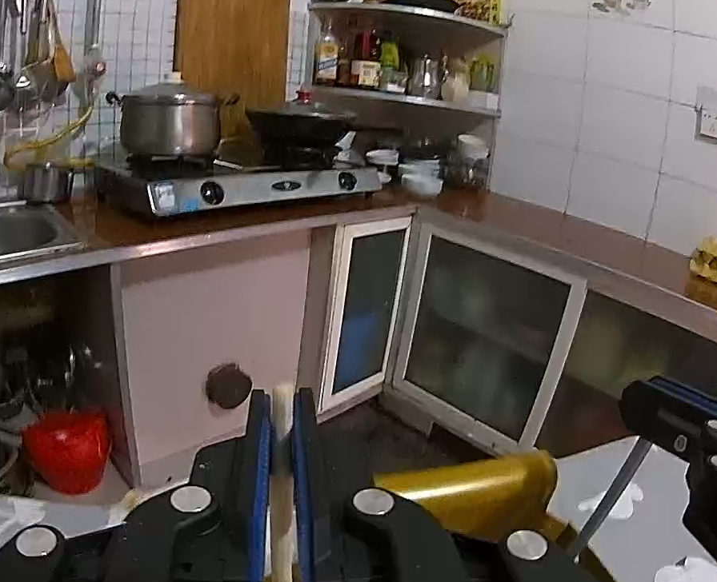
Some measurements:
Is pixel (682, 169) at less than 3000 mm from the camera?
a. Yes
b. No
a.
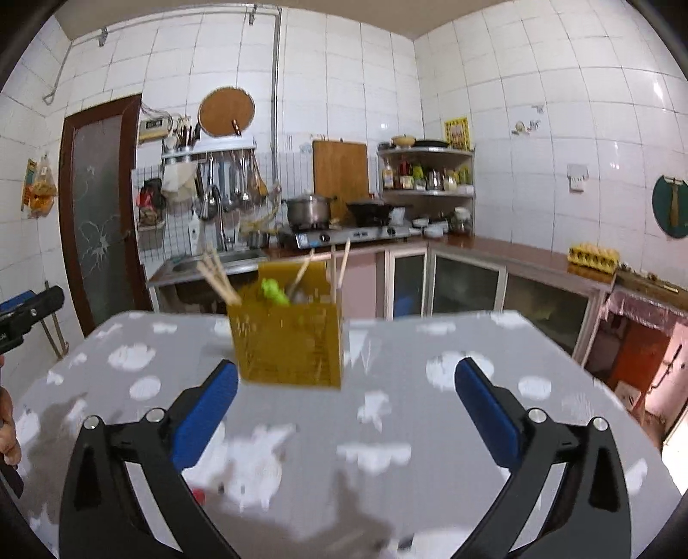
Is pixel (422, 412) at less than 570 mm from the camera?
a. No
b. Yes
b.
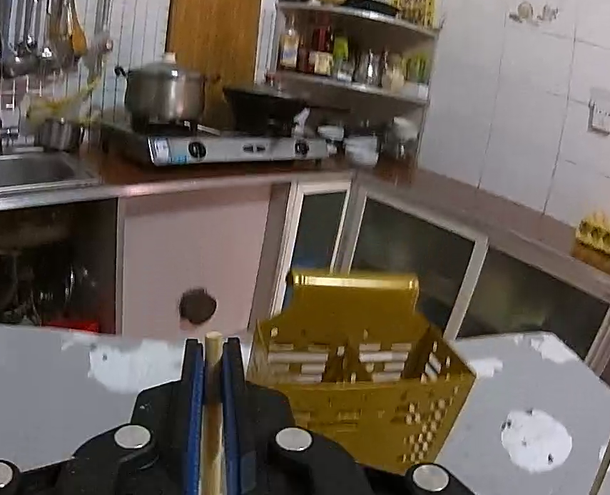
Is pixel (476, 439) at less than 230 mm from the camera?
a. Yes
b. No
b.
